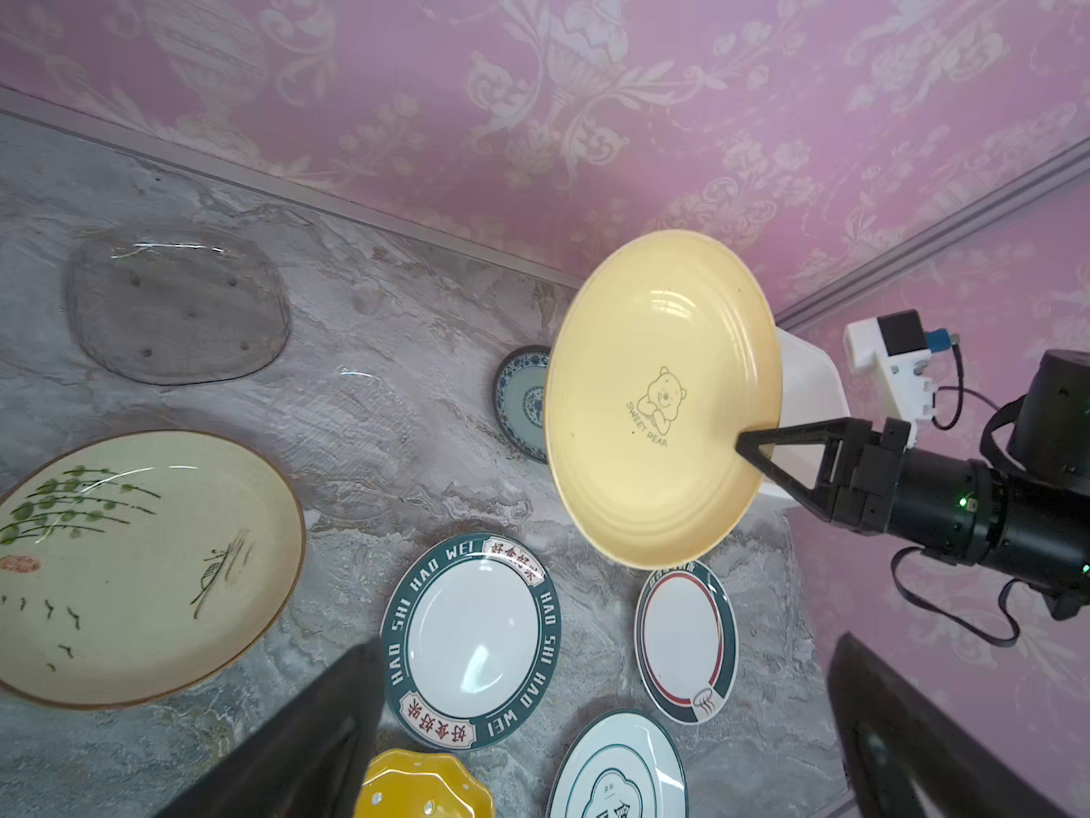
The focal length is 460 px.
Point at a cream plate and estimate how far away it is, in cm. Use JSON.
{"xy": [132, 564], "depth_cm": 34.0}
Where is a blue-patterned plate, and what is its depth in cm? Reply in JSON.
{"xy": [523, 373], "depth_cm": 59.3}
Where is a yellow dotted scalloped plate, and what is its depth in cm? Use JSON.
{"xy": [414, 782], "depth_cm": 38.6}
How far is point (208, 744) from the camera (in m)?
0.34
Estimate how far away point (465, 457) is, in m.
0.52
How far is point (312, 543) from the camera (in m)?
0.41
